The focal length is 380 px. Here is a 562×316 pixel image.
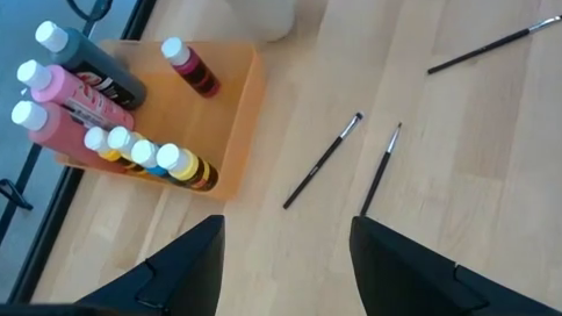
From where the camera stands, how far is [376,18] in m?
0.479

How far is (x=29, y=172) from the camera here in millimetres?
1757

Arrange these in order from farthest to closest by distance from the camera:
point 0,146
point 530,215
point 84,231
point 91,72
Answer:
point 0,146 → point 84,231 → point 91,72 → point 530,215

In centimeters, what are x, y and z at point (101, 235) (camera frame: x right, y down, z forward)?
(-24.5, 10.5, 49.2)

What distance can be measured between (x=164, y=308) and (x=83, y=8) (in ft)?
7.918

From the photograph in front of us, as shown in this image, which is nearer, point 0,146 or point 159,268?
point 159,268

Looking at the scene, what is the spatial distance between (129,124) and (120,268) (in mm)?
200

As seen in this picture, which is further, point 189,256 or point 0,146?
point 0,146

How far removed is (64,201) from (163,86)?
220mm

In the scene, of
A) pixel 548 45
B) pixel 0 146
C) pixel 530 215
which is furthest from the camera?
pixel 0 146

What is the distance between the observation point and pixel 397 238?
91 mm

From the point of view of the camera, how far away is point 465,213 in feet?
1.254

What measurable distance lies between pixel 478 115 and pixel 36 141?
0.478 m

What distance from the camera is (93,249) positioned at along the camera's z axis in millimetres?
490

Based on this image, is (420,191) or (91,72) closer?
(420,191)

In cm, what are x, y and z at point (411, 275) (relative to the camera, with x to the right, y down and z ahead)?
(2.5, 2.3, 7.4)

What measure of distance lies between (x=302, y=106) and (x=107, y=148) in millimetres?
238

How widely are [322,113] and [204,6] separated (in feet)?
0.875

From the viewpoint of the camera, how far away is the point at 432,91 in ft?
1.412

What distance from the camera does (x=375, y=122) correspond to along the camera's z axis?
43.7 cm

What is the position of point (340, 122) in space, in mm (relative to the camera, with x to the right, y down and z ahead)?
(69, -41, 449)

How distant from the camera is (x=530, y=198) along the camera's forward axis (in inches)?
14.62

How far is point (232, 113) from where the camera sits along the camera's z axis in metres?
0.495
